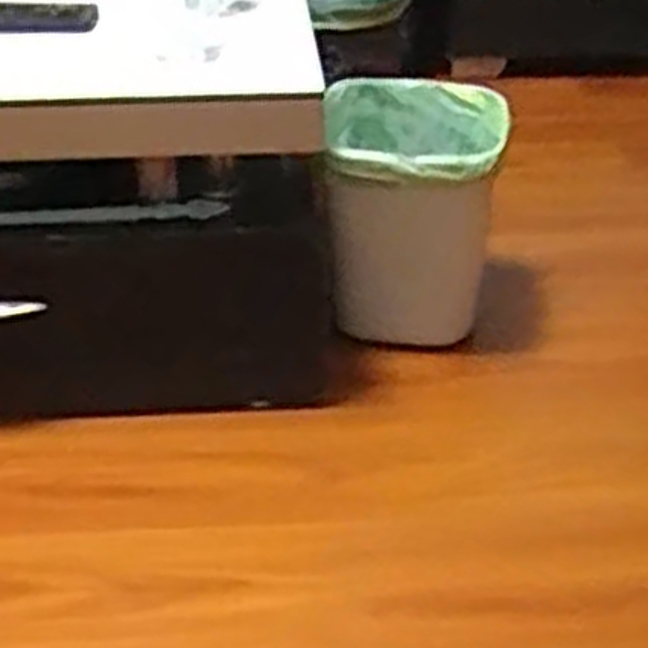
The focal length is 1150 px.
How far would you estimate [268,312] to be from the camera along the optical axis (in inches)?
53.64

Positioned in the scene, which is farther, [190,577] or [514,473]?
[514,473]

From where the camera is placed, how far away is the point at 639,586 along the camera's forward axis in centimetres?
116.8

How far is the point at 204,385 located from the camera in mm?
1363

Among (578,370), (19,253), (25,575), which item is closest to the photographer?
(25,575)

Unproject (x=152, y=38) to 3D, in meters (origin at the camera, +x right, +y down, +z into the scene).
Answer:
(-0.199, -0.331, 1.332)

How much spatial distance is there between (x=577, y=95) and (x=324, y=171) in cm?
95.2

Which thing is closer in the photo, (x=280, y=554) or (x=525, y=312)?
(x=280, y=554)

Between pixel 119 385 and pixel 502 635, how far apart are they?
0.52 meters

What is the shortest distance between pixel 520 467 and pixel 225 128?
0.52 m

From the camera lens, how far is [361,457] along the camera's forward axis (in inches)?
52.52

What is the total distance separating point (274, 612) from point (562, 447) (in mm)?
418

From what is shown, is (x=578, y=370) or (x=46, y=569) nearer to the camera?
(x=46, y=569)

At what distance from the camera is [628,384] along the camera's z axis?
4.864 feet

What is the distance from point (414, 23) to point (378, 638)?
1308 mm

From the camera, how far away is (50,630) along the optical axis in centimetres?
112.7

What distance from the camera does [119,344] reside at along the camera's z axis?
4.372 ft

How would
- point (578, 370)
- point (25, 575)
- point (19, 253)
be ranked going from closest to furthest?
point (25, 575) < point (19, 253) < point (578, 370)

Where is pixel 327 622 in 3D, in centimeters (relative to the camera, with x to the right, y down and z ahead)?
(0.4, 29.7, 114.3)

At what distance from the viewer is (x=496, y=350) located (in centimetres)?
156.8

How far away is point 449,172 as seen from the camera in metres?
1.32

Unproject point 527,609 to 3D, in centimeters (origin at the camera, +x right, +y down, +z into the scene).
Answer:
(20.3, 28.5, 114.9)

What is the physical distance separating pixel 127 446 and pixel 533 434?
48.6 cm
